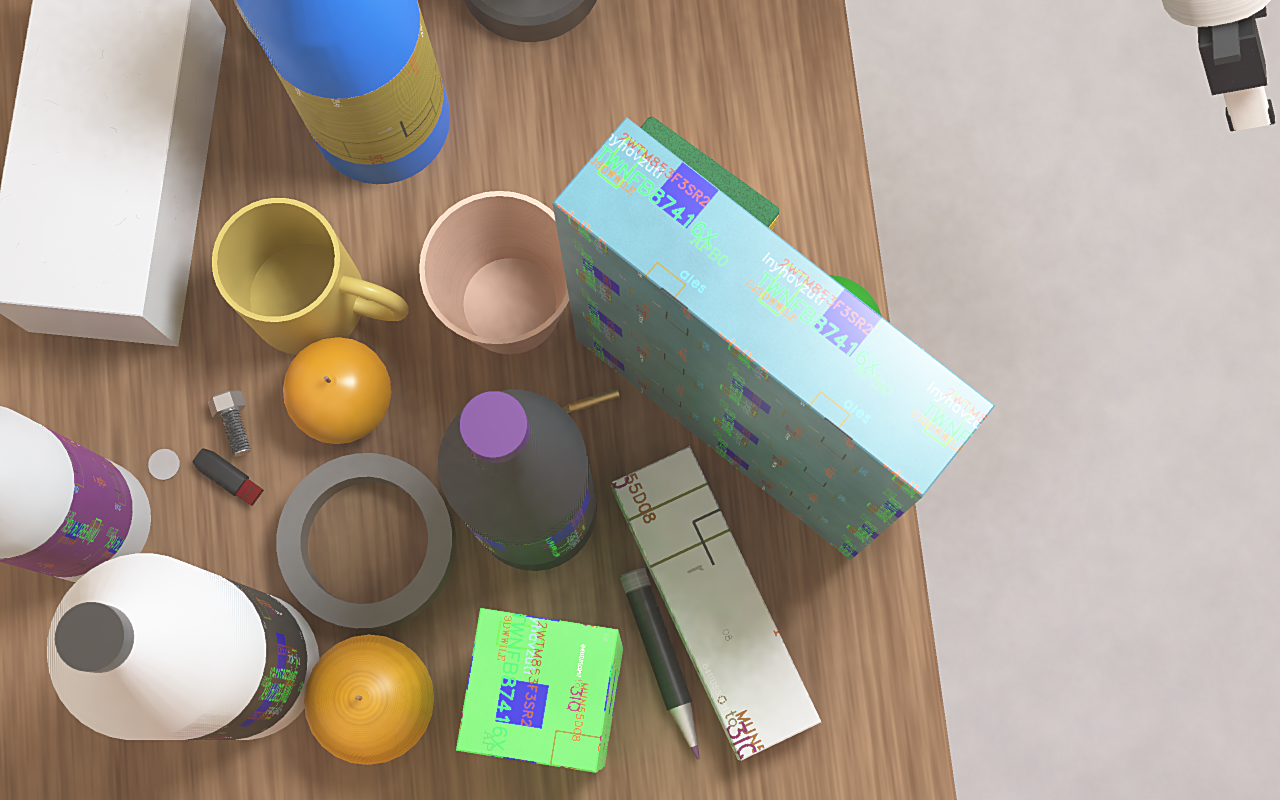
Going straight from the coin @ <164, 464> to pixel <554, 247> covers 0.275 metres.
The z-distance from the camera to the coin @ <164, 464> is 1.107 metres.
The distance from the camera to the cup @ <496, 271> is 1.127 metres.
